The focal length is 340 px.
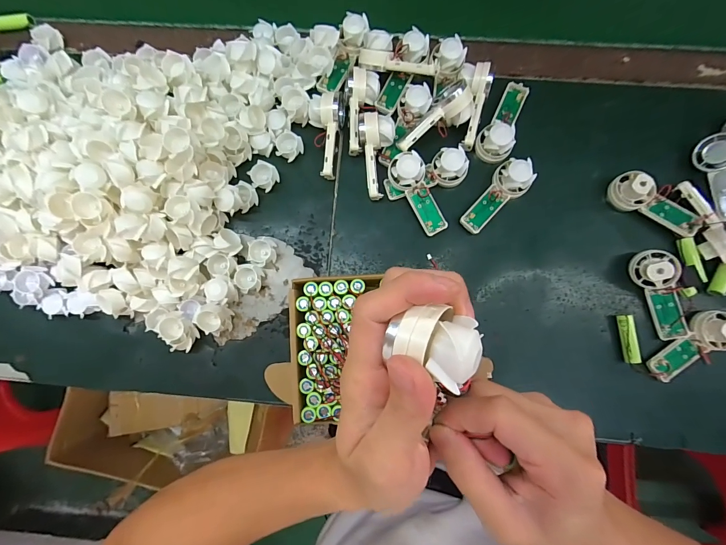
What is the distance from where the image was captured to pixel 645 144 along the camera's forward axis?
36.2 cm

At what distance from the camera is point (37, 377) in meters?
0.378

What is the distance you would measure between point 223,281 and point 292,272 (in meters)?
0.072

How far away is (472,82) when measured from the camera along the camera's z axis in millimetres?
359

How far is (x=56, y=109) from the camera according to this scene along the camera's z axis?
34.9 centimetres

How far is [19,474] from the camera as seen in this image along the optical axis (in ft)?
3.524

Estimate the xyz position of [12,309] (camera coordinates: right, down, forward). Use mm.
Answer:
(-390, 41, 373)

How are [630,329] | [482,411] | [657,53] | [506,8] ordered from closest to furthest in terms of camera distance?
[482,411] < [630,329] < [657,53] < [506,8]

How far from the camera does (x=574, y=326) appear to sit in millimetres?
363

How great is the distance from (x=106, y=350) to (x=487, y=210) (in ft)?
1.468

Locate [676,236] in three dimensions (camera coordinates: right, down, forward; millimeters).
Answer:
(333, -38, 356)

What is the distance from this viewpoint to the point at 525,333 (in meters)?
0.366

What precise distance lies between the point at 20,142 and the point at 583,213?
1.886 ft

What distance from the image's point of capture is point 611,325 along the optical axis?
360 millimetres

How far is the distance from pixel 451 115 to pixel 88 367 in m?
0.480

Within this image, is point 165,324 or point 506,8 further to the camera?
point 506,8

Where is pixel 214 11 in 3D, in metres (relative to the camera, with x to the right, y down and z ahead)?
(-0.304, -0.535, 0.689)

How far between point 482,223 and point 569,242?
3.88 inches

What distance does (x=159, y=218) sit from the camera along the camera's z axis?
1.088 ft

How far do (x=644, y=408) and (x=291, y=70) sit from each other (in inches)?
20.80

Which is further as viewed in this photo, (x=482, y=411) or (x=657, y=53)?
(x=657, y=53)

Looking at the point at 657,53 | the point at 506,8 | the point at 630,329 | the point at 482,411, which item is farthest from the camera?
the point at 506,8
